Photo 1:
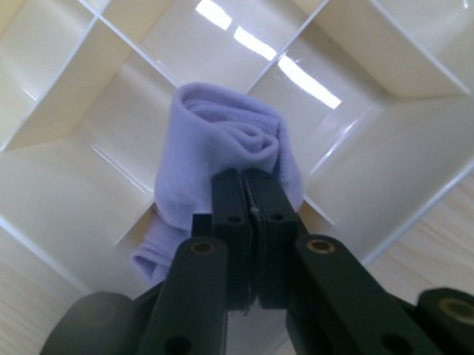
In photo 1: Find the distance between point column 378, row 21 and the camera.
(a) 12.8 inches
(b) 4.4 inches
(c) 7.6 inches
(b)
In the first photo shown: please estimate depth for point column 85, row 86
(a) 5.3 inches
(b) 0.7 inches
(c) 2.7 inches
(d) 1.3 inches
(a)
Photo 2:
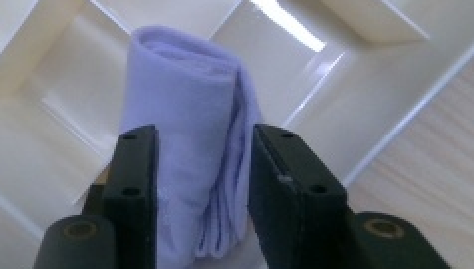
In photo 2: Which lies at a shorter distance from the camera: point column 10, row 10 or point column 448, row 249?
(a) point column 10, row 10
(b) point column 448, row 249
(a)
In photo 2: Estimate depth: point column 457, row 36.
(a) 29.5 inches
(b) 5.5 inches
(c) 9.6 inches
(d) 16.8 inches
(b)
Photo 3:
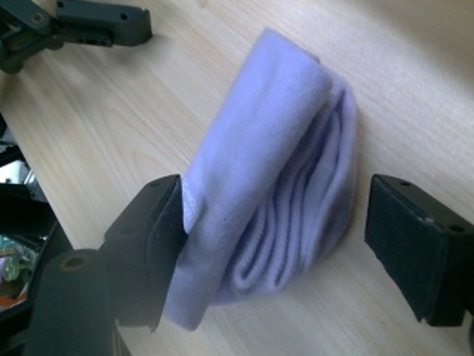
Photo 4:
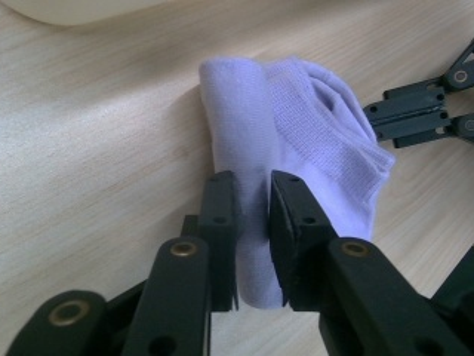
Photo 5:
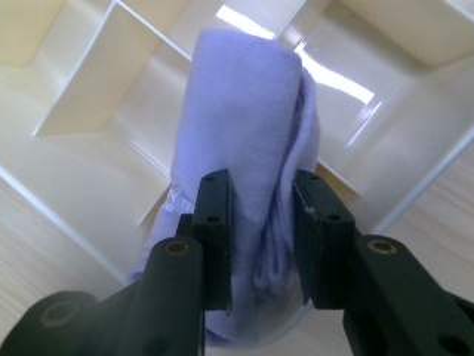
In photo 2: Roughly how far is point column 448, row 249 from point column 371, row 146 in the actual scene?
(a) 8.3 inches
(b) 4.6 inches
(b)
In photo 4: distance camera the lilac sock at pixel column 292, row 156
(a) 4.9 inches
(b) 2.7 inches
(a)
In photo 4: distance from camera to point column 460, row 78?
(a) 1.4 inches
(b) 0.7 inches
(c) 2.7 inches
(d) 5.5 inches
(d)
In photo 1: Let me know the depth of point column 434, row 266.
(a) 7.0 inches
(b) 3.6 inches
(a)
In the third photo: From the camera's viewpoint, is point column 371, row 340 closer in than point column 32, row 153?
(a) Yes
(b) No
(a)
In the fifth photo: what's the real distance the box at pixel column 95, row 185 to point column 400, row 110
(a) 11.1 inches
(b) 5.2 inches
(b)
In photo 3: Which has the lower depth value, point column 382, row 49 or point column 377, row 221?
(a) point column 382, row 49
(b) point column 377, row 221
(b)
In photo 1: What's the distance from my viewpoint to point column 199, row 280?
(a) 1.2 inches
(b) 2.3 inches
(b)
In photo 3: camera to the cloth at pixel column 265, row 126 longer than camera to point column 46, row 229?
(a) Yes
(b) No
(b)
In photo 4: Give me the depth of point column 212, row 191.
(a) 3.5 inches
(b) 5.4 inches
(a)
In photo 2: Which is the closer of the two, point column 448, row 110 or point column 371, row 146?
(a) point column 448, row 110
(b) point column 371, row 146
(b)
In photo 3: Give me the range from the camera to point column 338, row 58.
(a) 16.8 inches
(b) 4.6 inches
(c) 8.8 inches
(b)
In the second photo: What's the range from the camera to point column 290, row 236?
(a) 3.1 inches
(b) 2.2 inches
(a)
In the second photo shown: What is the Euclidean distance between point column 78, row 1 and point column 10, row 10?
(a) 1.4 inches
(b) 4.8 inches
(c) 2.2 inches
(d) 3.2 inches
(a)
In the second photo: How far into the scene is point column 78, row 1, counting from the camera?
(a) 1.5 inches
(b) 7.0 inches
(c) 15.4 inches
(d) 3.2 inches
(b)
